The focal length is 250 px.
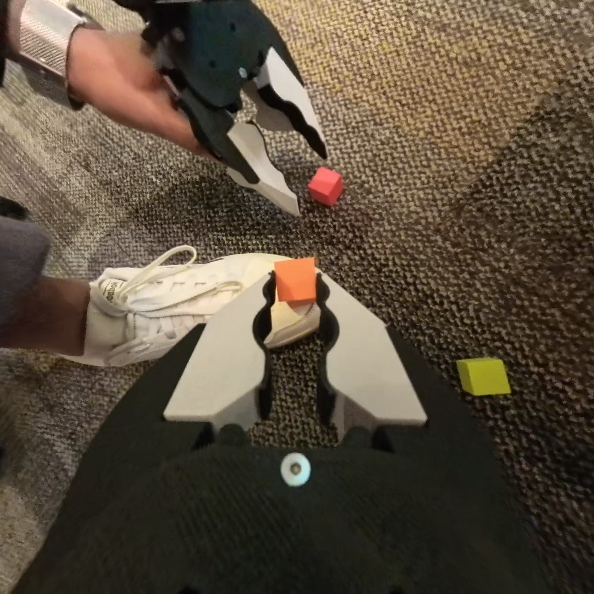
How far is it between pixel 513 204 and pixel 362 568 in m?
0.302

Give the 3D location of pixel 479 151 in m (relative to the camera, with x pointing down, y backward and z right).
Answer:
(-0.144, -0.247, 0.181)

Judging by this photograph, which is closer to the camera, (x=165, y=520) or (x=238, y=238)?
(x=165, y=520)

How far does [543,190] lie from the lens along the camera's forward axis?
228 millimetres

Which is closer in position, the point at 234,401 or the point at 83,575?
the point at 83,575

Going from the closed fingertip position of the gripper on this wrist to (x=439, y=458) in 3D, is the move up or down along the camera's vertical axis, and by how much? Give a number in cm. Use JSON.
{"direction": "down", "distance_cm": 5.0}

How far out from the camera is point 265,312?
10.2cm

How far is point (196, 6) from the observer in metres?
0.145

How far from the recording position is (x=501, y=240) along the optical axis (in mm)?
232

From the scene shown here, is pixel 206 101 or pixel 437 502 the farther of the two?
pixel 206 101

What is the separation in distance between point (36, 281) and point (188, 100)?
0.156m

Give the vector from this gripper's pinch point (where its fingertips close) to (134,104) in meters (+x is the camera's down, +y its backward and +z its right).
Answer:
(-0.124, -0.026, -0.117)

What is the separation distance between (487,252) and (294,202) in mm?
187

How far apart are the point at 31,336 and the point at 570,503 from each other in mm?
426

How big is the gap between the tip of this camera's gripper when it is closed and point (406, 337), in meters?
0.149

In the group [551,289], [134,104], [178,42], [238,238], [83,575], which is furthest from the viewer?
[238,238]

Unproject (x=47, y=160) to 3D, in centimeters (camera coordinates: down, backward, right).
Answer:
(-23.0, -41.8, -41.8)

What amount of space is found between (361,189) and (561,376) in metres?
0.245

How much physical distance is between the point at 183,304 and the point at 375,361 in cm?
18.5

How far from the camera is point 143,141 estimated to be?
1.205 ft

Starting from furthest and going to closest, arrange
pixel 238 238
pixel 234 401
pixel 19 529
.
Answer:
pixel 19 529, pixel 238 238, pixel 234 401

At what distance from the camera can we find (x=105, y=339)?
0.641 feet

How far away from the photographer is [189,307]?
8.47 inches

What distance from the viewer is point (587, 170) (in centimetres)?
22.1

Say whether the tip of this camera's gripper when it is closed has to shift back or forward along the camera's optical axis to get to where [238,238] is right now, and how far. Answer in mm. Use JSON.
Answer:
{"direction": "forward", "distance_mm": 153}

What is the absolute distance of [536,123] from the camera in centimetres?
23.6

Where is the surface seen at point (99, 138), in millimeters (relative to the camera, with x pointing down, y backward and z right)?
(-250, -392, -310)
